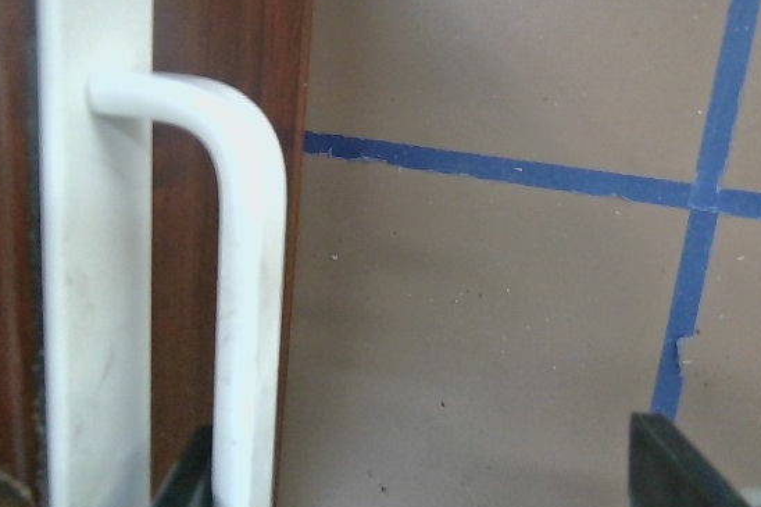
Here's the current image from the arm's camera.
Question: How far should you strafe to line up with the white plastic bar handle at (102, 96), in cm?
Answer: left by 6.3cm

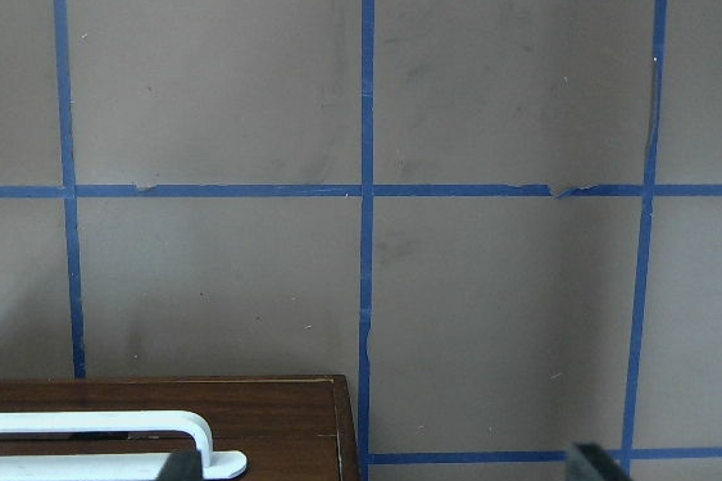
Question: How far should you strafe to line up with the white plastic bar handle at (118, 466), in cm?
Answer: left by 14.2cm

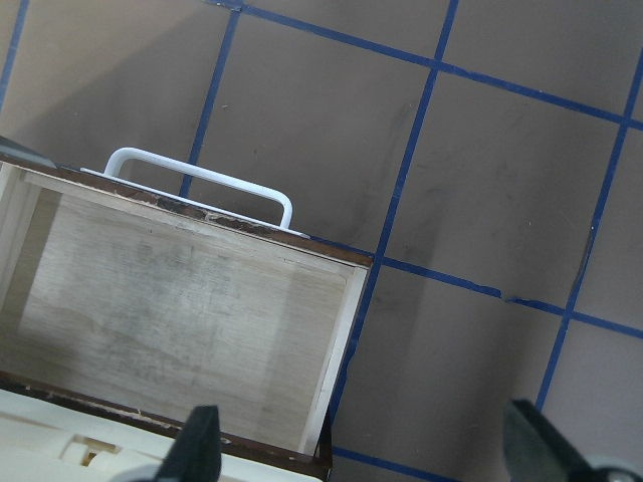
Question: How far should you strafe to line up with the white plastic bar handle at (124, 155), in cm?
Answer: left by 18.7cm

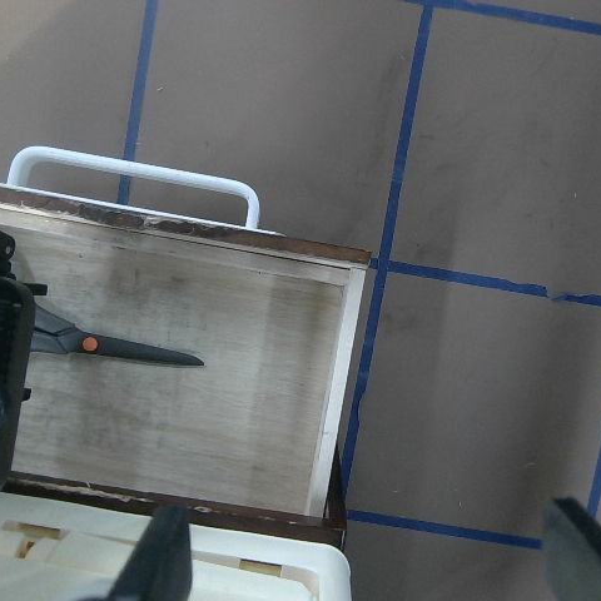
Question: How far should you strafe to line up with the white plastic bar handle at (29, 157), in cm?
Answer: left by 20.3cm

